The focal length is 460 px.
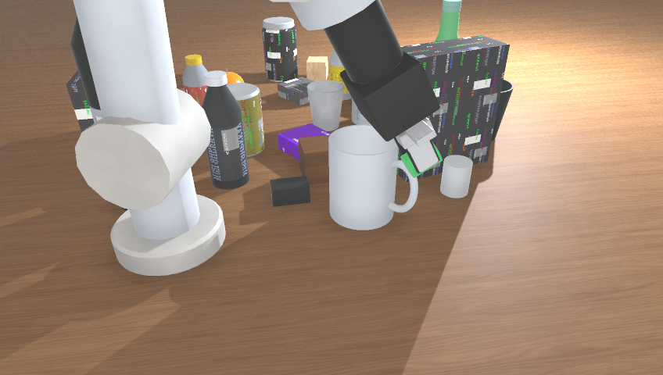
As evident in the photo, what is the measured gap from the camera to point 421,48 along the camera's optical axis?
654 millimetres

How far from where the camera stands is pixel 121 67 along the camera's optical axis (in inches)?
17.05

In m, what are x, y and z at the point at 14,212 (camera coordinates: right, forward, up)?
(-0.451, 0.654, -0.036)

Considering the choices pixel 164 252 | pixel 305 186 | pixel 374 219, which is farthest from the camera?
pixel 305 186

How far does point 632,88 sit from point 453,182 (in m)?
0.68

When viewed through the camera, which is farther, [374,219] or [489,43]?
[489,43]

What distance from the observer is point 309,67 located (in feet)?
3.62

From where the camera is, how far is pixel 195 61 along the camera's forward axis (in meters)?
0.86

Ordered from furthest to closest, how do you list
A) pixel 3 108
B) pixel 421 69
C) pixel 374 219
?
pixel 3 108 > pixel 374 219 > pixel 421 69

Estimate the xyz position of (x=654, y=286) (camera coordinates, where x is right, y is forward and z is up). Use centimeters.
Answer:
(36.4, 51.8, -11.1)

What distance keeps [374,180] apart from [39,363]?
15.75 inches

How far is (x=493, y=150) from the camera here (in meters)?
0.80

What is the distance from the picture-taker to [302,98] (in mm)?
981

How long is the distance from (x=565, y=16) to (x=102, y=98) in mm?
1749

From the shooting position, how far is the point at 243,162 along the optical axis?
2.282 feet

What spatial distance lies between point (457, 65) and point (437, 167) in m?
0.16

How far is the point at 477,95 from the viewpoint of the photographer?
2.254 feet

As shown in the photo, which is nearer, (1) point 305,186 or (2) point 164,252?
(2) point 164,252

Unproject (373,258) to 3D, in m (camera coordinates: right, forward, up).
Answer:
(0.051, 0.562, -0.088)

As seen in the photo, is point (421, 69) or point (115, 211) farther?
point (115, 211)

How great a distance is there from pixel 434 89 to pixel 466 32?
3.237 ft

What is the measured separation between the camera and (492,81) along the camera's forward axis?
0.69 m

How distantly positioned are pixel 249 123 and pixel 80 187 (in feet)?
0.91
